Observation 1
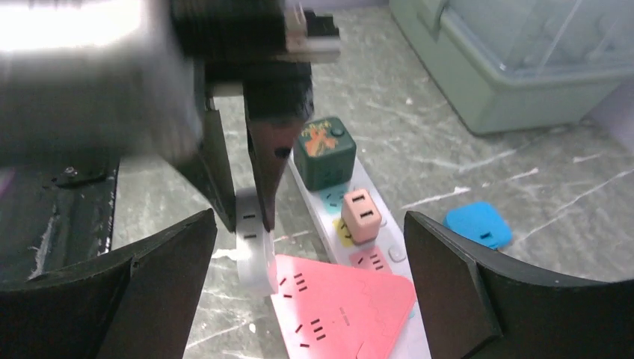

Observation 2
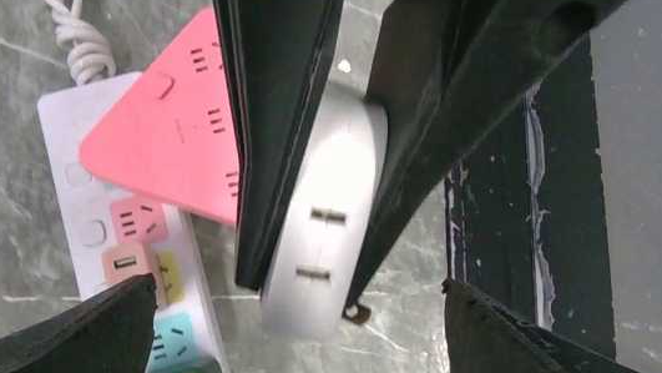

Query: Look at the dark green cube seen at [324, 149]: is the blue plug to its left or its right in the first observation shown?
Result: Right.
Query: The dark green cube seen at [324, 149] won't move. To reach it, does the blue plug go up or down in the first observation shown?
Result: Up.
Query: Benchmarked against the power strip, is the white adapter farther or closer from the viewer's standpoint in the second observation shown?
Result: Closer.
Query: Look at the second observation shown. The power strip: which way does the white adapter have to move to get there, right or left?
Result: Left.
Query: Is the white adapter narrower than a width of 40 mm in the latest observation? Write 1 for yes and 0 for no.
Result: 1
